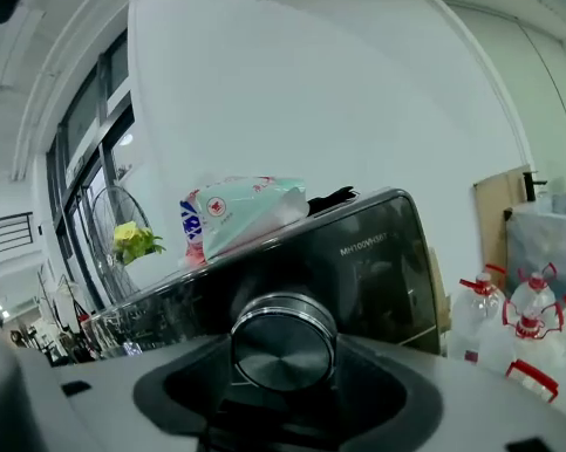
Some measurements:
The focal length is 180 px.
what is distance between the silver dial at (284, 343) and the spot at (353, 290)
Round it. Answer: 5cm
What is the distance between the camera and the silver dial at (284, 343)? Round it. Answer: 8cm
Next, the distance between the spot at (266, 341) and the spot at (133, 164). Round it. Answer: 215cm
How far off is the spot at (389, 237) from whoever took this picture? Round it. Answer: 9cm
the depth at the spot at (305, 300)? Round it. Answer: 9cm
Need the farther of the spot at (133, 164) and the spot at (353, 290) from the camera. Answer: the spot at (133, 164)
